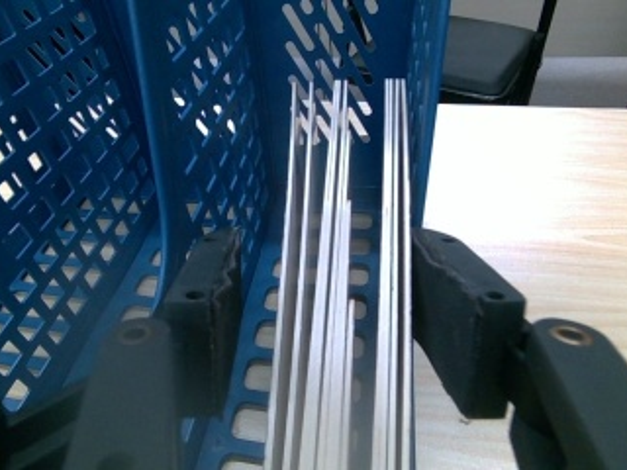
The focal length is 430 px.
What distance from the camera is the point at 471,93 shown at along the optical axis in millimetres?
964

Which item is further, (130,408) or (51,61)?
(51,61)

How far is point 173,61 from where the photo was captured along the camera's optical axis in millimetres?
140

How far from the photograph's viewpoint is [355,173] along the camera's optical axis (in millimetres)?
294

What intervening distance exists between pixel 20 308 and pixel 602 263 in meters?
0.319

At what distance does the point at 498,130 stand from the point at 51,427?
392mm

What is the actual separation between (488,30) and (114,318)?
120.6 cm

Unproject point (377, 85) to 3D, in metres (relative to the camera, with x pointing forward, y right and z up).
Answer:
(0.241, 0.035, 0.084)

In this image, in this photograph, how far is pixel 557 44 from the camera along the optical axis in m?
1.566

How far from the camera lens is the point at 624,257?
270 millimetres

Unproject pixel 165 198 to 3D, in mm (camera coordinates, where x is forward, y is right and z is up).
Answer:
(141, -50, 12)

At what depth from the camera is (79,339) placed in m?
0.227

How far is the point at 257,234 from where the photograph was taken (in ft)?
0.876

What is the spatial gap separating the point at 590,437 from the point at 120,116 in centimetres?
27.0

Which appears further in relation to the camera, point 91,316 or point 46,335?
point 91,316

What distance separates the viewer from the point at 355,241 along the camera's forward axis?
28.3cm

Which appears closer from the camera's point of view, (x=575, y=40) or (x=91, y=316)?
(x=91, y=316)
